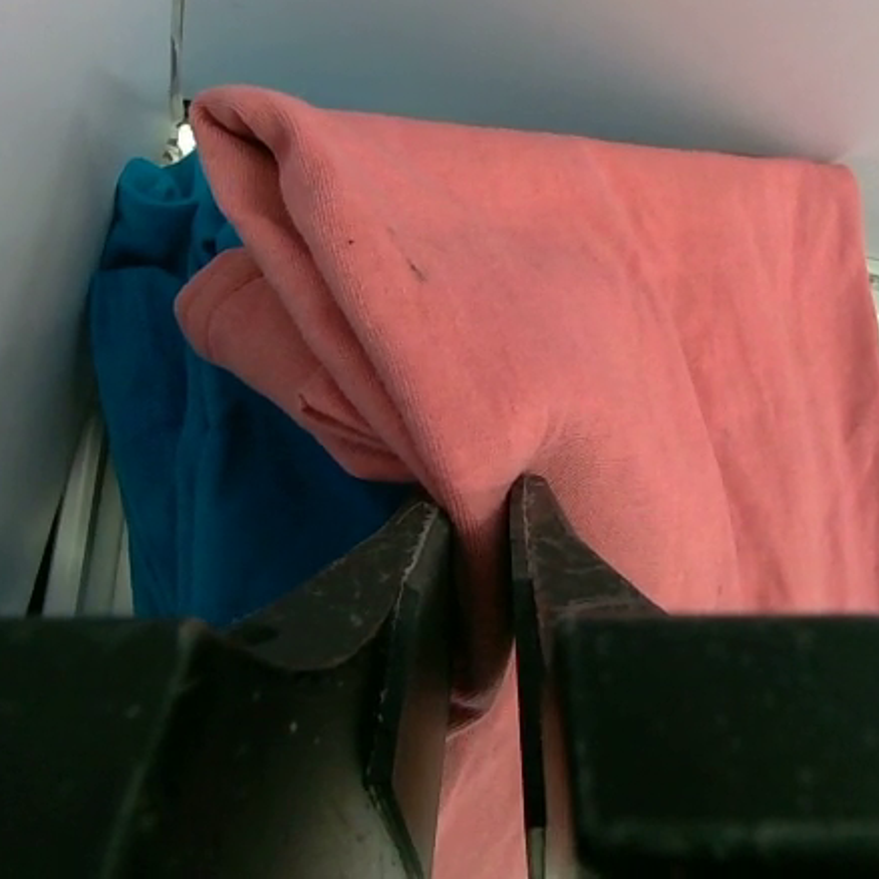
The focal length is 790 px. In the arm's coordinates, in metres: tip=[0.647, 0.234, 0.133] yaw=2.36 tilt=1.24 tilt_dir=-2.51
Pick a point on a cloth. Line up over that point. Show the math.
Cloth: at (239, 506)
Going straight down, the gripper lands at: (488, 493)
Gap right in the image ≈ -0.040 m
Gap up in the image ≈ 0.007 m
Image right, in the arm's axes = (cos(yaw), sin(yaw)) = (cos(2.36), sin(2.36)) = (-0.710, 0.704)
Image up, in the arm's axes = (-sin(yaw), cos(yaw)) = (-0.704, -0.710)
Move = gap right * image right + gap up * image up = -0.040 * (-0.710, 0.704) + 0.007 * (-0.704, -0.710) = (0.023, -0.033) m
New position = tip + move = (0.647, 0.234) + (0.023, -0.033) = (0.670, 0.201) m
Length of the move = sqrt(0.023^2 + (-0.033)^2) = 0.040 m
Lined up to begin with (within 0.02 m)? 0.040 >= 0.02, so no
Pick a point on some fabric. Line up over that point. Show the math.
Fabric: at (637, 326)
Going straight down, the gripper lands at: (488, 493)
Gap right in the image ≈ 0.045 m
Gap up in the image ≈ 0.049 m
Image right, in the arm's axes = (cos(yaw), sin(yaw)) = (cos(2.36), sin(2.36)) = (-0.710, 0.704)
Image up, in the arm's axes = (-sin(yaw), cos(yaw)) = (-0.704, -0.710)
Move = gap right * image right + gap up * image up = 0.045 * (-0.710, 0.704) + 0.049 * (-0.704, -0.710) = (-0.066, -0.003) m
New position = tip + move = (0.647, 0.234) + (-0.066, -0.003) = (0.581, 0.231) m
Length of the move = sqrt((-0.066)^2 + (-0.003)^2) = 0.066 m
Lined up to begin with (within 0.02 m)? 0.066 >= 0.02, so no
